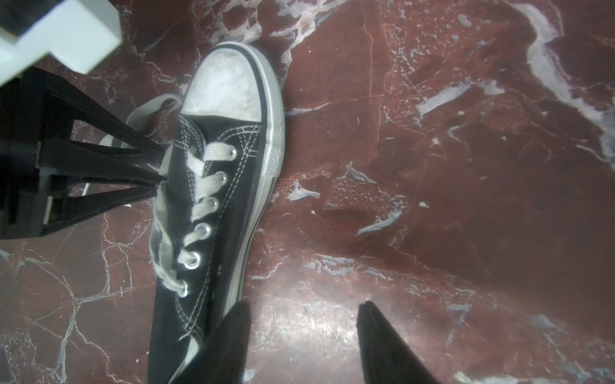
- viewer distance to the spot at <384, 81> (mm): 155
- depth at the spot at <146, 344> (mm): 201
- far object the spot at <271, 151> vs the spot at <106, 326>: spot at <106, 326>
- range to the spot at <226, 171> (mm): 138
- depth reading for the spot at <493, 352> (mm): 130
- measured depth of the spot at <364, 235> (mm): 154
